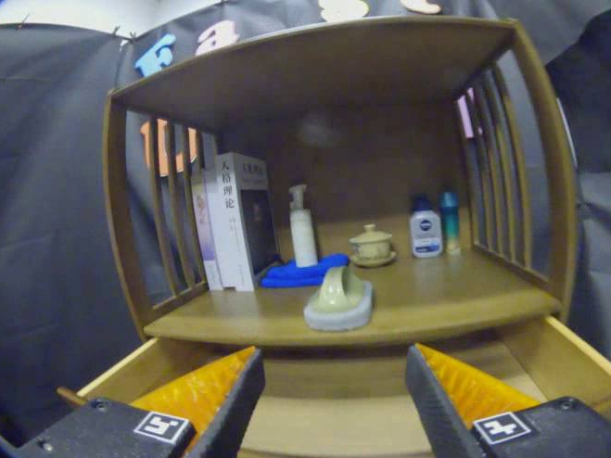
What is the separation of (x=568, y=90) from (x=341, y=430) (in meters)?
1.118

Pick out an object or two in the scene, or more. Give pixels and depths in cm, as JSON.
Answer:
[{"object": "wooden cabinet", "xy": [333, 173], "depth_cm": 61.8}]

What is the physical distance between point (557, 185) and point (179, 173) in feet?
1.929

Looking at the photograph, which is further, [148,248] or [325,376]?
[148,248]

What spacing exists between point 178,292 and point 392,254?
0.402m

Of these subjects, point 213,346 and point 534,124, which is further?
point 534,124

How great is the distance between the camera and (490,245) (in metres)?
0.458

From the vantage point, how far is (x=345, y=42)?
11.86 inches

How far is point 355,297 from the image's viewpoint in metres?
0.322

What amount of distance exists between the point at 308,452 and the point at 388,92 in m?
0.631

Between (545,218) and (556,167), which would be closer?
(556,167)

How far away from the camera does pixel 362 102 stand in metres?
0.532

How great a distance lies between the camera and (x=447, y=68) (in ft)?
1.176

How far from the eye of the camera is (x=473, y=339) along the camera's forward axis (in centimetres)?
37.8

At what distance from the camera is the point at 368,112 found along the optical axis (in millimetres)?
583

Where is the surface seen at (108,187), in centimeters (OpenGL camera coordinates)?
(-27.3, 6.5, -34.0)

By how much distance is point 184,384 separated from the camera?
0.099 meters

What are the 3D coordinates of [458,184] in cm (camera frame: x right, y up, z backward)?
(31.6, 11.0, -55.8)
